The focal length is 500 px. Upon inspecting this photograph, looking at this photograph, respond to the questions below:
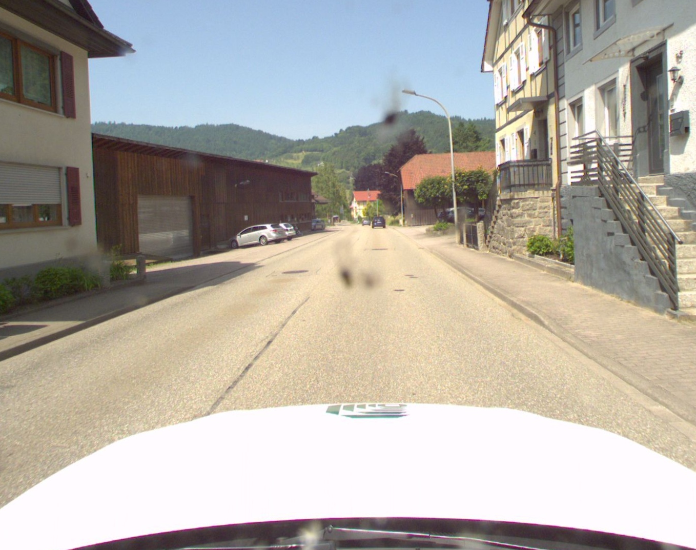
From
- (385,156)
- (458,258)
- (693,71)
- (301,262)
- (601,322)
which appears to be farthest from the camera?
(385,156)

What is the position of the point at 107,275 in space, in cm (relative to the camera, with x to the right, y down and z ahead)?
(-556, -4, 1174)

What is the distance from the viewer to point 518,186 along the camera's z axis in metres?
14.3

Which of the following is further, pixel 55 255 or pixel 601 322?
pixel 55 255

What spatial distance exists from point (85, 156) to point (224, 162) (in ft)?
84.2

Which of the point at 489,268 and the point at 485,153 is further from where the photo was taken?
the point at 485,153

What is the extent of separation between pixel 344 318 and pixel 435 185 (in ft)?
82.1

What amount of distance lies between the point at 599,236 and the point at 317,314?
498cm

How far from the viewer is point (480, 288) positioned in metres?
10.6

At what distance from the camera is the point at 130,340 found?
723 centimetres

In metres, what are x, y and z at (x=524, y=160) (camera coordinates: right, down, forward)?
(5.21, -3.36, 14.25)

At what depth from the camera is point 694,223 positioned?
300 inches

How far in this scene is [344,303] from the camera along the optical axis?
29.7 feet

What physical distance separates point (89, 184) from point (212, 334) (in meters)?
9.03

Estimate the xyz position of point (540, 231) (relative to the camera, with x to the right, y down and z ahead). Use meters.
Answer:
(5.68, -1.28, 14.45)

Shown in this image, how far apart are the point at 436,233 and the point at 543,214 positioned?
17.9m

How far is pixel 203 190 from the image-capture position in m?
36.4

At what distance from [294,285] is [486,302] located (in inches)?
181

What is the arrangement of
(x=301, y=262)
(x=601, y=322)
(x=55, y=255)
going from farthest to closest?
(x=301, y=262), (x=55, y=255), (x=601, y=322)

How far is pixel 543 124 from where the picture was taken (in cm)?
1517

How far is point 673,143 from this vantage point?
26.7ft

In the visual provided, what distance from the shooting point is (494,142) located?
20.6 m

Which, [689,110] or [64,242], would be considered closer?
[689,110]
